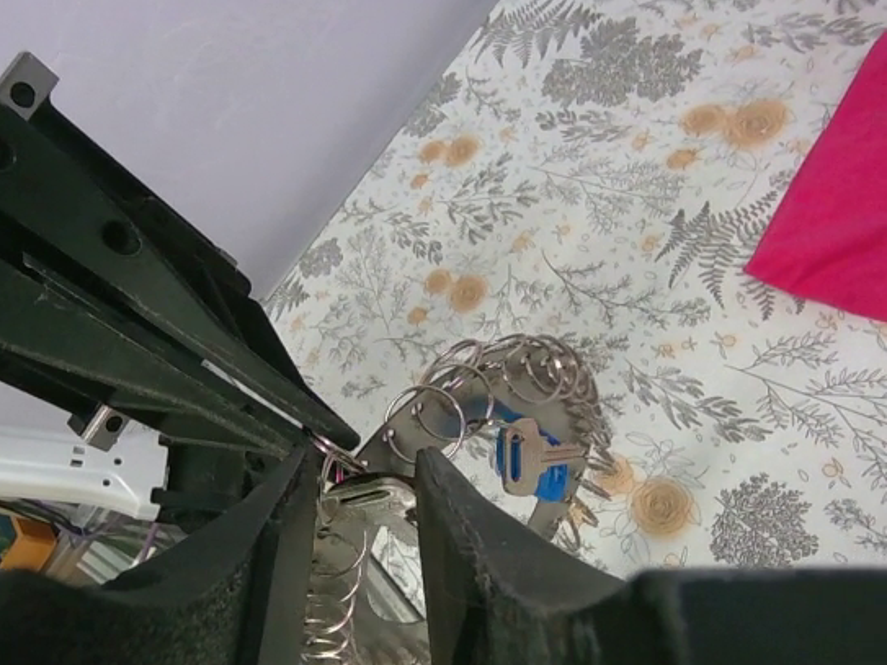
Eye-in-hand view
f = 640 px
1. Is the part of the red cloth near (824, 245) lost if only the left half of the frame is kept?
yes
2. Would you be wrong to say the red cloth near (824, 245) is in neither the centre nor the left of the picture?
no
